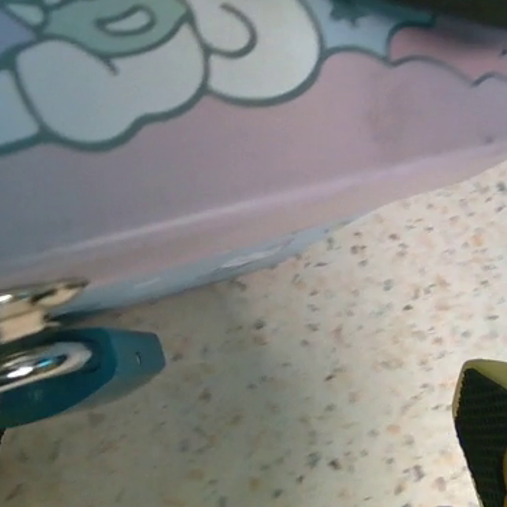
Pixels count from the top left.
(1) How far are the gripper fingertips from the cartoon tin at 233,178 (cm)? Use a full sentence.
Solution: The separation between the fingertips and the cartoon tin at 233,178 measures 5.6 cm.
